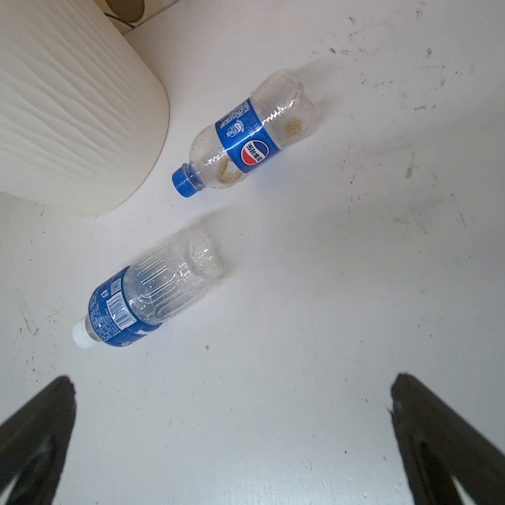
- Which way, right or left in the camera's view, would the Pepsi bottle at 248,138 move if kicked on the side turned away from the white-capped bottle at 143,300?
- left
- Which side border of the image, right or left, has more space between it and the white-capped bottle at 143,300?
- right
- If rows were numbered upward starting from the bottom edge, which of the Pepsi bottle at 248,138 or the white-capped bottle at 143,300 would be in a lower-numbered row?
- the white-capped bottle
